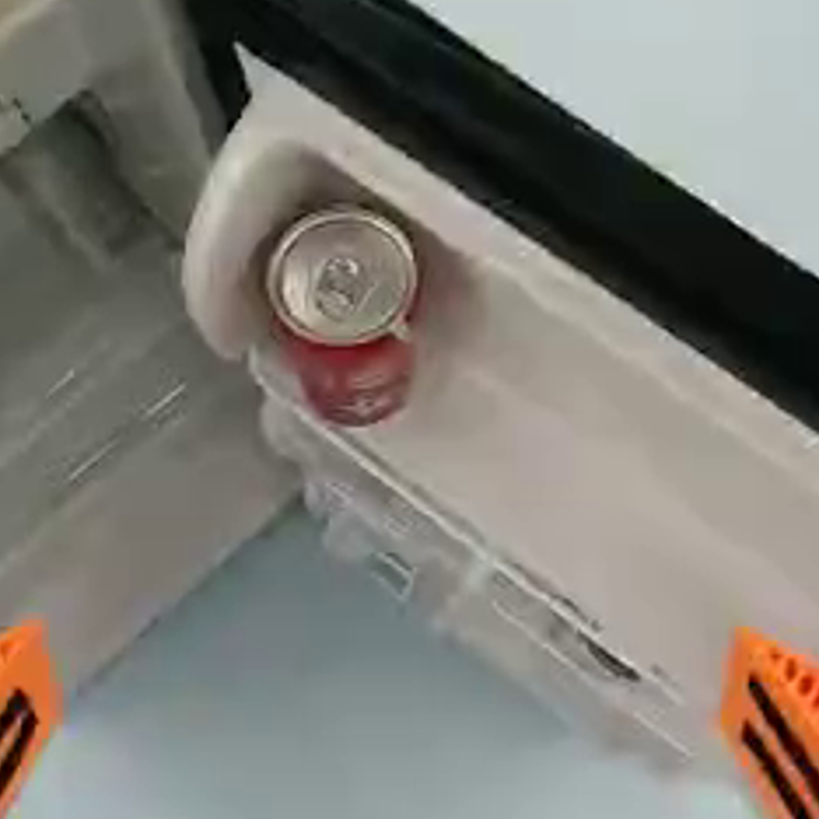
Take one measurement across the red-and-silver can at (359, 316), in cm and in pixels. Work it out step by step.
Actual span ≈ 4.8 cm
Opposite edges: (278, 316), (411, 316)
Apparent span = 411 - 278 = 133 px
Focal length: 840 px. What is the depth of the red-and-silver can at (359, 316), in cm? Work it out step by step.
Distance = focal length · actual span / apparent span = 840 · 4.8 / 133 = 30.3 cm
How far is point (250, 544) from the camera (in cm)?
100.6
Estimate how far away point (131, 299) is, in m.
0.667
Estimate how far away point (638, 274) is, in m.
0.232
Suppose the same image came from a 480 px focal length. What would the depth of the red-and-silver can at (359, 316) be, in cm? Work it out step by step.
Distance = focal length · actual span / apparent span = 480 · 4.8 / 133 = 17.3 cm
